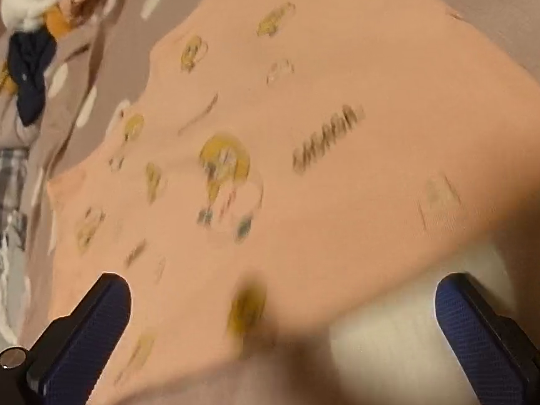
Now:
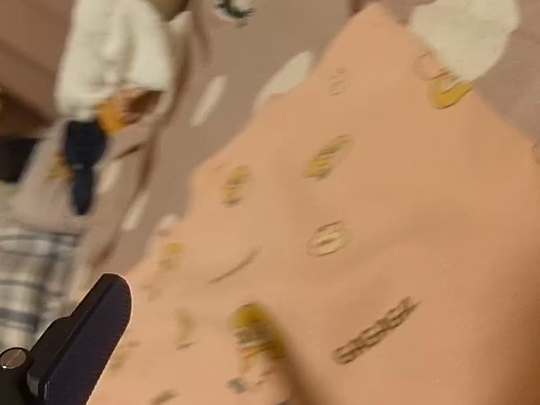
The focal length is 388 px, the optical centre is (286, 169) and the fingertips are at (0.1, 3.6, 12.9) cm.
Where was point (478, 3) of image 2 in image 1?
out of view
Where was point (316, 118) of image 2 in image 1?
out of view
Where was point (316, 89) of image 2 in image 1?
out of view
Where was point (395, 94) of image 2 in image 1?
out of view
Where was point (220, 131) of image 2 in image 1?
[170, 20]
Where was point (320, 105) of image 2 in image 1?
out of view
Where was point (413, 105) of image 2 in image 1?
out of view
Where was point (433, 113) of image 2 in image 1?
out of view
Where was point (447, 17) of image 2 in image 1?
out of view
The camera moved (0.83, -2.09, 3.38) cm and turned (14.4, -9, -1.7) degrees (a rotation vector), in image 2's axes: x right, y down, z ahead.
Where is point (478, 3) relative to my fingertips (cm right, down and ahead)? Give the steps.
In image 1: out of view, so can't triangulate
Depth ≈ 14.5 cm
Right of the camera ≈ 8.5 cm
Down from the camera ≈ -7.4 cm
From the fingertips = (right, down, depth) − fingertips = (8.5, -7.4, 14.5) − (0.1, 3.6, 12.9) = (8.4, -11.0, 1.6) cm
Would closing now pinch that exact spot? no
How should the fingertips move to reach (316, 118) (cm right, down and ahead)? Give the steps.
In image 1: out of view, so can't triangulate
Depth ≈ 19.6 cm
Right of the camera = (x − centre x) × depth ÷ focal length = (316 − 286) × 19.6 ÷ 388 = 1.5 cm
Down from the camera = (y − centre y) × depth ÷ focal length = (118 − 169) × 19.6 ÷ 388 = -2.6 cm
From the fingertips = (right, down, depth) − fingertips = (1.5, -2.6, 19.6) − (0.1, 3.6, 12.9) = (1.4, -6.2, 6.7) cm
Would closing now pinch that exact spot? no
